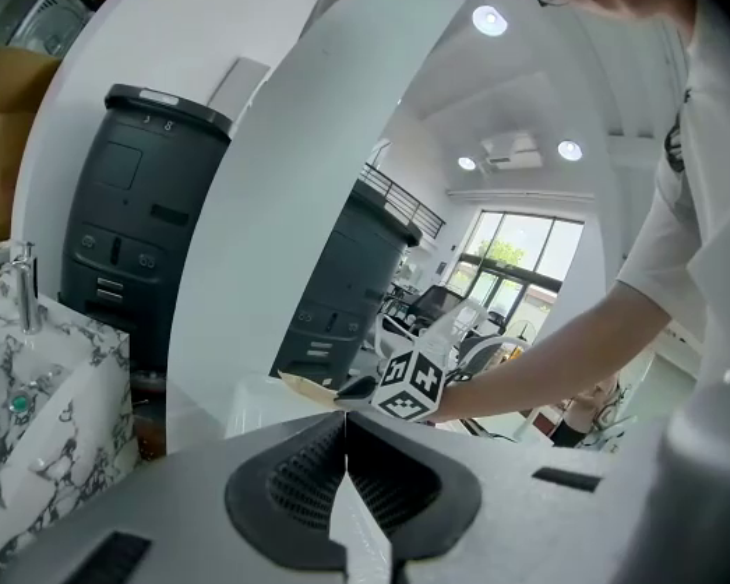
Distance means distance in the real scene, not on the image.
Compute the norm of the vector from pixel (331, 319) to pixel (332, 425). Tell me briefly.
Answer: Straight line: 27.7 inches.
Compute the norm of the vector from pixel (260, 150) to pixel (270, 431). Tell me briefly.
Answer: Straight line: 14.3 inches.
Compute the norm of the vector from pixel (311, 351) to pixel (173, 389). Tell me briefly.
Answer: Straight line: 19.9 inches.
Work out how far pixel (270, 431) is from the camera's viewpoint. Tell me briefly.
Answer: Roughly 2.9 inches from the viewpoint.
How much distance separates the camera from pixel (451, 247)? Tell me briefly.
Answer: Close to 259.4 inches.
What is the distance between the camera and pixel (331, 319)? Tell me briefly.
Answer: 30.7 inches, roughly.
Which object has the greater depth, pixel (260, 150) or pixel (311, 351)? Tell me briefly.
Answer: pixel (311, 351)
